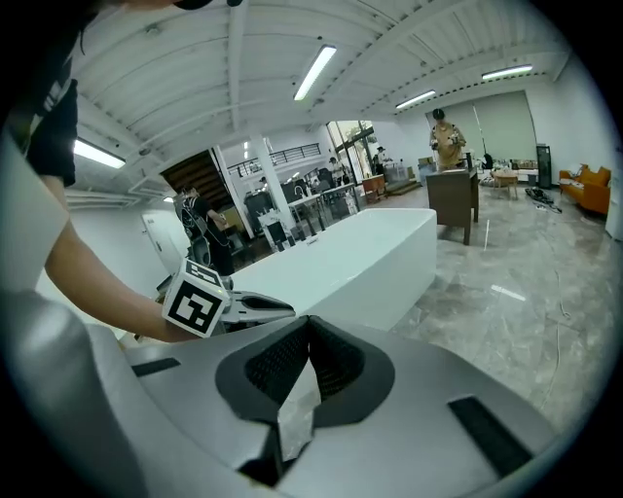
<question>How far away does point (186, 182) sit from the point where this was shot? Round it. Don't use digits.</question>
<answer>two hundred ninety-three centimetres</answer>
<question>Camera distance of point (254, 121)? Round it. Don't use digits.</question>
<answer>two hundred forty-eight centimetres</answer>
<question>Which would the camera see as farther away: point (200, 132) or point (175, 222)?</question>
<answer>point (175, 222)</answer>
<question>How far do you reckon point (447, 255) is from point (254, 121)? Round it. Don't use digits.</question>
<answer>four hundred three centimetres</answer>
<question>What depth does the camera see point (447, 255) at? Round it. Don't use digits.</question>
<answer>one hundred seventeen centimetres</answer>
<question>What's the depth to point (314, 262)? Round it. Don't use digits.</question>
<answer>eighty-five centimetres</answer>
<question>What depth does the camera see point (387, 213) at? Round it. Don't use digits.</question>
<answer>one hundred fourteen centimetres</answer>
<question>What's the distance between point (200, 132) and point (186, 182)? Round it. Don't use digits.</question>
<answer>one hundred forty-five centimetres</answer>
